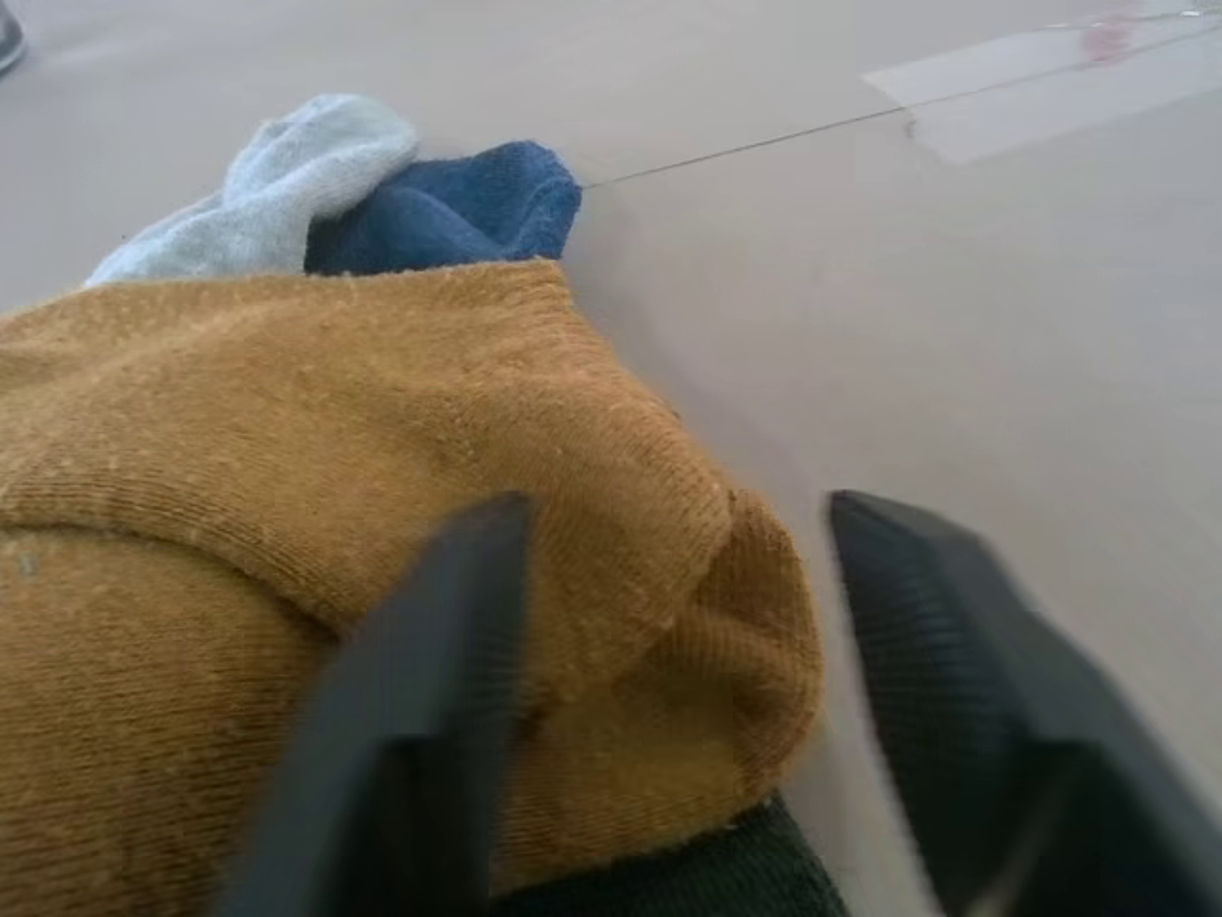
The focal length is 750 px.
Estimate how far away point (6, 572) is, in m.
0.09
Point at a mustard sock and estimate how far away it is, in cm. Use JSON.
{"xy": [384, 440], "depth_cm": 11.2}
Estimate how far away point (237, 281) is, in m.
0.15
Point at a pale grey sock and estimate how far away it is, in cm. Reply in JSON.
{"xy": [289, 182], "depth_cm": 18.9}
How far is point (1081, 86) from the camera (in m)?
0.23
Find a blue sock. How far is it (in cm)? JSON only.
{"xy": [461, 209], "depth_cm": 20.3}
